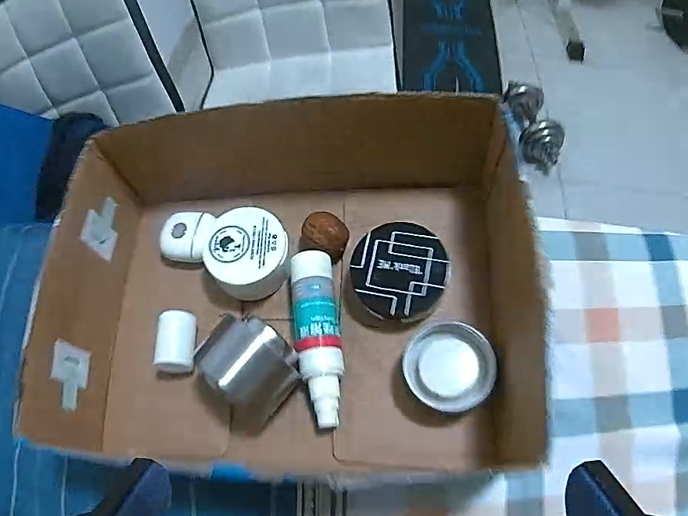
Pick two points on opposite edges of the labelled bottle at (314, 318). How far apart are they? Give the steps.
True span ≈ 12.9 cm
Endpoints: (307, 251), (327, 429)
Span in pixels = √((327 - 307)² + (429 - 251)²) = 179 px
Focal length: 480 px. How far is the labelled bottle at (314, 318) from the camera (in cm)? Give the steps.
Depth = focal length × true span / span in pixels = 480 × 12.9 / 179 = 34.6 cm
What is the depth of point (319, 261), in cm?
34.8
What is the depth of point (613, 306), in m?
0.348
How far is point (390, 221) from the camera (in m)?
0.380
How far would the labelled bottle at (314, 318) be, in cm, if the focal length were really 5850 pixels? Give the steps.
Depth = focal length × true span / span in pixels = 5850 × 12.9 / 179 = 421.6 cm
